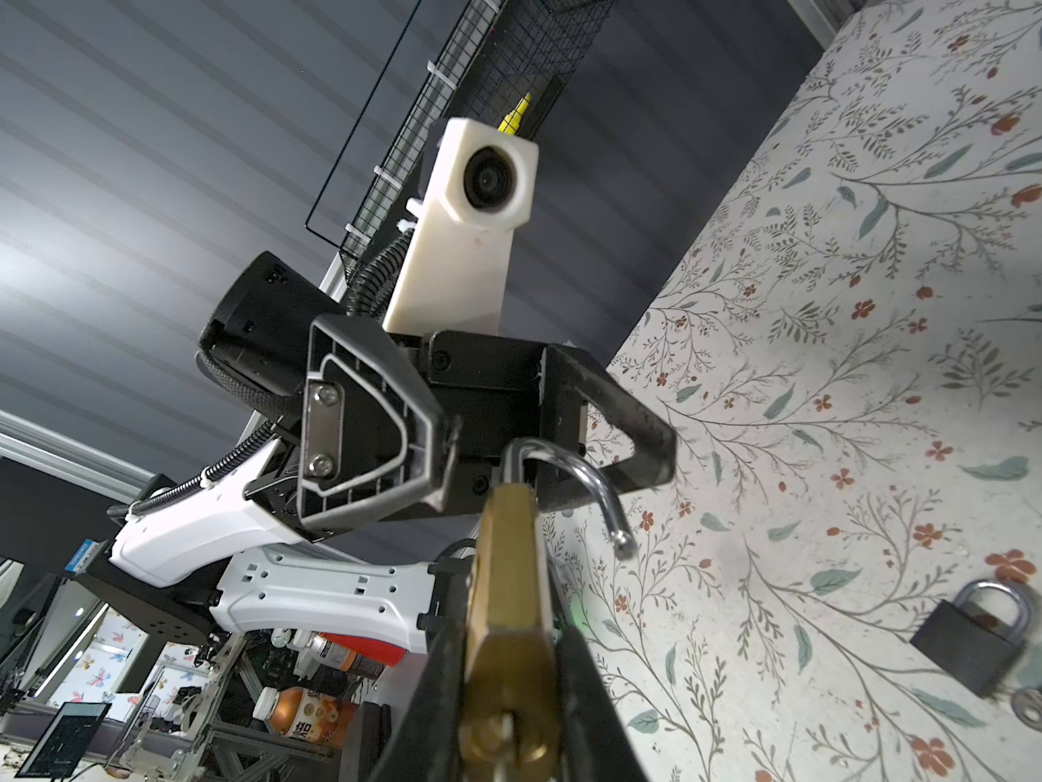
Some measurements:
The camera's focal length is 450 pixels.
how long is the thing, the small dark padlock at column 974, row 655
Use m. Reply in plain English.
Roughly 0.050 meters at its longest.
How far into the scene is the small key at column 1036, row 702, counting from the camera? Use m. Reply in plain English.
Somewhere near 0.203 meters.
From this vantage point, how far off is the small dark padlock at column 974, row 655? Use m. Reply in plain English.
0.217 meters or so.
